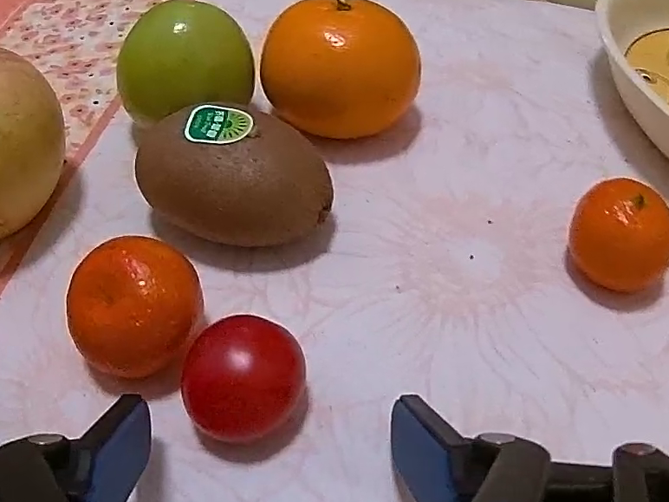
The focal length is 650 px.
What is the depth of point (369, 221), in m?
0.219
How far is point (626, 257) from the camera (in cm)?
17.5
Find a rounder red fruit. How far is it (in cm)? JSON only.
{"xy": [244, 369], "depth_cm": 15.8}
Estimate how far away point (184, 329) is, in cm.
17.2
